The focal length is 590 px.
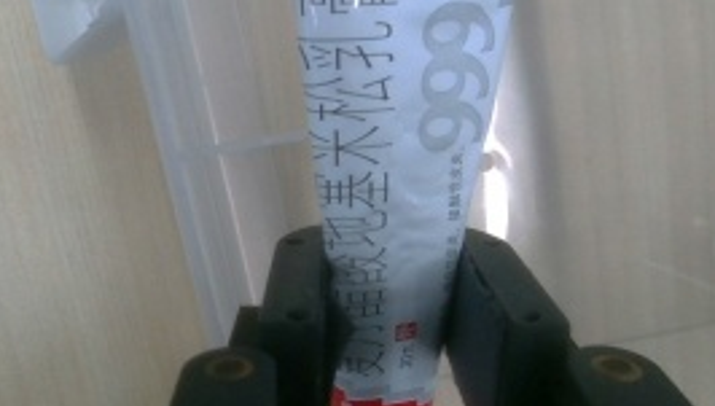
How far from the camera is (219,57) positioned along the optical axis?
18.9 centimetres

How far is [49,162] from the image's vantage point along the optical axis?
19.0 cm

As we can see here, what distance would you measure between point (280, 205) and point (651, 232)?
0.131m

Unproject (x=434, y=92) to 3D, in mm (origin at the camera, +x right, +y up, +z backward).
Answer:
(9, 14, -74)

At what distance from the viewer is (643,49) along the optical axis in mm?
199

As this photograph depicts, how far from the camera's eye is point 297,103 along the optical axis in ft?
0.632

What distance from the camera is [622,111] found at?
0.202m

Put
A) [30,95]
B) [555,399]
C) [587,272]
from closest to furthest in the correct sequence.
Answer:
[555,399] < [30,95] < [587,272]

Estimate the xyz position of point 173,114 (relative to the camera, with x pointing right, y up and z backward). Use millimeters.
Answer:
(-60, 29, -190)

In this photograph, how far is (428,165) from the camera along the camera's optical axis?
0.078 m

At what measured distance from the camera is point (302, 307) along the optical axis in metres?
0.077

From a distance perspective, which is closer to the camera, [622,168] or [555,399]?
[555,399]

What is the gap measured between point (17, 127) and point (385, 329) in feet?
0.516

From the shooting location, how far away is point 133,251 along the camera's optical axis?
0.645 feet

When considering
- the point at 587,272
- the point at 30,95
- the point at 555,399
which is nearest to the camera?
the point at 555,399

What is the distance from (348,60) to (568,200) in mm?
155

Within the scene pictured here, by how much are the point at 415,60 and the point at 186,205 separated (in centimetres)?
14.1

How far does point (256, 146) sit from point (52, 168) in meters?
0.068

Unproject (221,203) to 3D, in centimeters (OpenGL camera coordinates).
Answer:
(-4.6, 0.0, -19.6)

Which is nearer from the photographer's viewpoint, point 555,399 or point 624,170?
point 555,399

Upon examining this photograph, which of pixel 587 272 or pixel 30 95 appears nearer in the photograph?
pixel 30 95

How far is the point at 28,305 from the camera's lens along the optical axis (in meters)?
0.197

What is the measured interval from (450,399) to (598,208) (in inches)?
3.41
